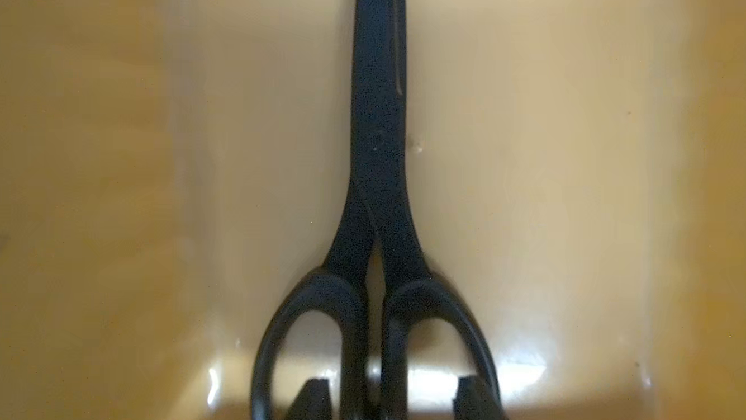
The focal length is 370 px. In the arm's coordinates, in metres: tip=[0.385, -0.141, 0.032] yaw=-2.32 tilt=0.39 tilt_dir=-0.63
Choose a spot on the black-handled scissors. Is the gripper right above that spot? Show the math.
Black-handled scissors: at (331, 291)
Spot straight below the gripper: (395, 353)
Offset right in the picture ≈ -0.018 m
Offset up in the picture ≈ 0.017 m
Picture right, in the arm's axes = (cos(yaw), sin(yaw)) = (cos(-2.32), sin(-2.32)) = (-0.681, -0.732)
Picture up, in the arm's axes = (-sin(yaw), cos(yaw)) = (0.732, -0.681)
Move = offset right * picture right + offset up * picture up = -0.018 * (-0.681, -0.732) + 0.017 * (0.732, -0.681) = (0.025, 0.002) m
Target = tip + move = (0.385, -0.141) + (0.025, 0.002) = (0.410, -0.139) m
Distance to move = sqrt(0.025^2 + 0.002^2) = 0.025 m
Lined up (within 0.02 m)? 0.025 >= 0.02, so no
